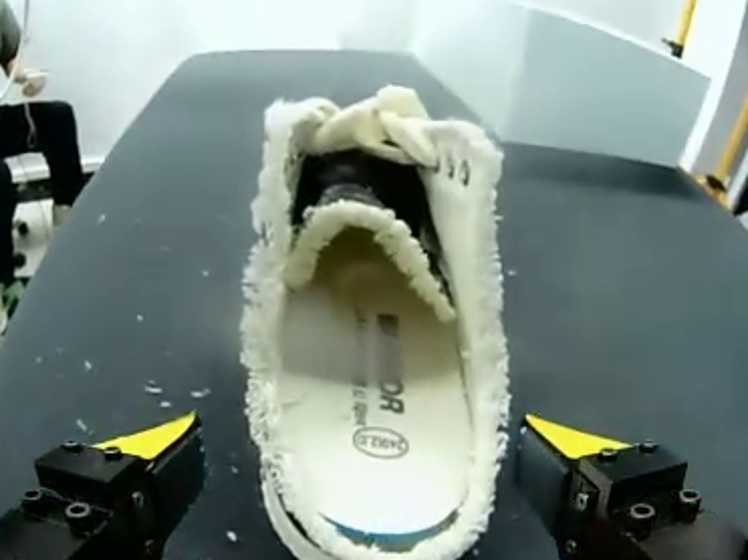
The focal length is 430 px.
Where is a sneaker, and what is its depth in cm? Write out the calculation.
Pixel: (369, 391)
Endpoints: (242, 341), (502, 333)
Size in pixels = √((502 - 242)² + (341 - 333)²) = 260 px
Physical size ≈ 8.1 cm
Distance = focal length · physical size / size in pixels = 430 · 8.1 / 260 = 13.4 cm
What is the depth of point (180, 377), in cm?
16.8
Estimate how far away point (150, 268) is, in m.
0.217
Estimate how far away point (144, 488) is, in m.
0.079
